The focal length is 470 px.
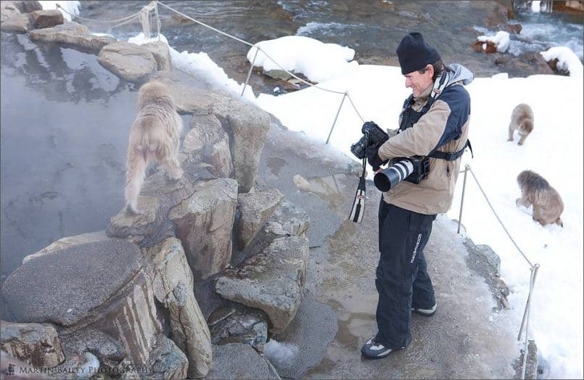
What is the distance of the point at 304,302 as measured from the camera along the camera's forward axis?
415cm

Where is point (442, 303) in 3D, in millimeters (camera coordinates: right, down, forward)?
(1318, 992, 4129)

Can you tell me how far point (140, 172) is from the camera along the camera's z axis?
341 cm

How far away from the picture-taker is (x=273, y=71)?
10.6 m

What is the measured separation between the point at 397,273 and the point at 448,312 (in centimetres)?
107

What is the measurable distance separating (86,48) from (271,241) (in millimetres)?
4557

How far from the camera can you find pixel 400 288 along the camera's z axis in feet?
10.9

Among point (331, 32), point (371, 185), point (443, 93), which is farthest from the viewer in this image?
point (331, 32)

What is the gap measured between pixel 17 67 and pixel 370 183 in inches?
189

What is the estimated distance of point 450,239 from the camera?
493 centimetres

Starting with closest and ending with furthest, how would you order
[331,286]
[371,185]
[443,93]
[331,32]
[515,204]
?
[443,93] → [331,286] → [371,185] → [515,204] → [331,32]

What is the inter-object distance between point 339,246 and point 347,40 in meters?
8.68

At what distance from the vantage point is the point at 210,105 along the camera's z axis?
4.96 m

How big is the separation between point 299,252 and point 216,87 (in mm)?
4121

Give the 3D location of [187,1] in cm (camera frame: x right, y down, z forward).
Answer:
(-323, -584, 1462)

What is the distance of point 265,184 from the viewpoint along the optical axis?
5500 mm

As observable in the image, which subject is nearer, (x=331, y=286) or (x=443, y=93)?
(x=443, y=93)

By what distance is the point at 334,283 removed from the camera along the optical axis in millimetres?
4406

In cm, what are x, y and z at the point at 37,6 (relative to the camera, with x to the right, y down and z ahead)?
(-448, -324, 832)

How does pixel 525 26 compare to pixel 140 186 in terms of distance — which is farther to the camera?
pixel 525 26

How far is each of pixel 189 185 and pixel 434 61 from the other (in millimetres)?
2065

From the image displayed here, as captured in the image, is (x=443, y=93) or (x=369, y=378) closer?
(x=443, y=93)

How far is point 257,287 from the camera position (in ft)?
12.4
